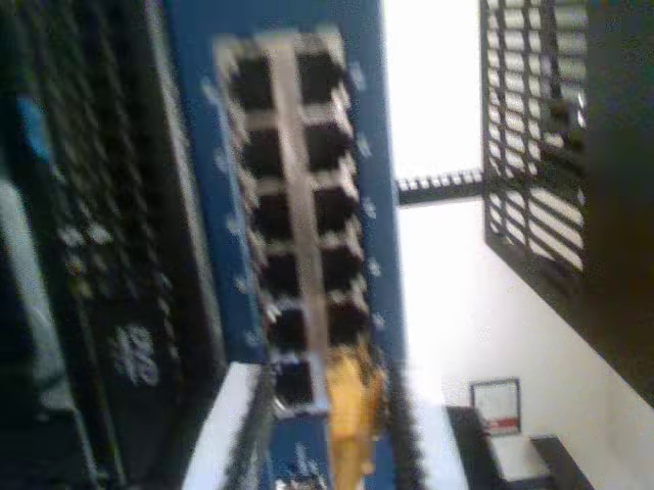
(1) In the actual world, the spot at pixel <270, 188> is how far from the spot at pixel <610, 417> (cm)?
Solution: About 432 centimetres.
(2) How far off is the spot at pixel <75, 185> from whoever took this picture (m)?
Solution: The spot at pixel <75, 185> sits about 0.12 metres away.
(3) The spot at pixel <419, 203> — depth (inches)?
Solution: Roughly 35 inches from the viewpoint.
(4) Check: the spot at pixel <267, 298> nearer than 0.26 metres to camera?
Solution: Yes
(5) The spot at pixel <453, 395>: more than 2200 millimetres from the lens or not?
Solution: Yes
